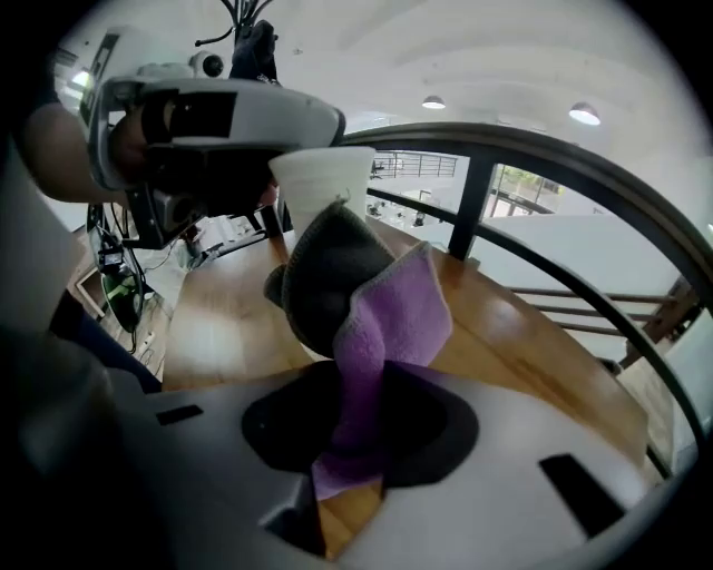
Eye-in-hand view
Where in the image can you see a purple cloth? (390, 322)
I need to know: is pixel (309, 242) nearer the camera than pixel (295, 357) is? Yes
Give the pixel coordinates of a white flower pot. (323, 176)
